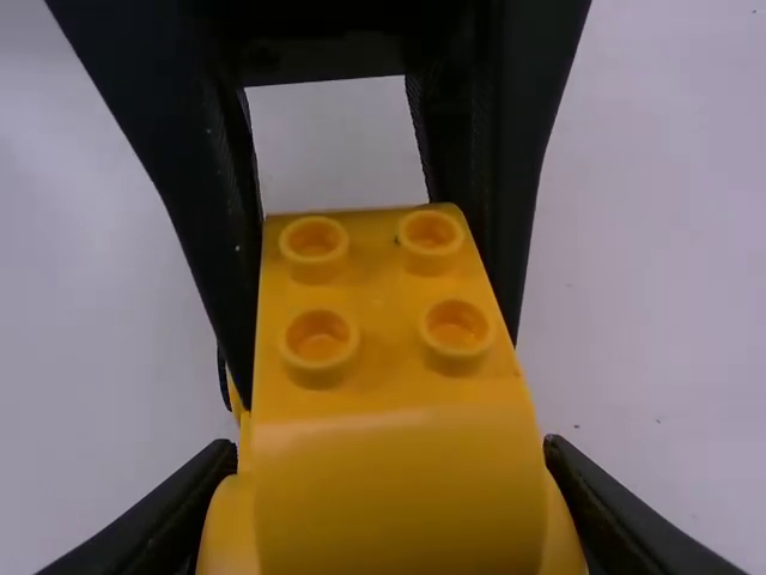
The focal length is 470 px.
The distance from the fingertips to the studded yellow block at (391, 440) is 4.1 cm.
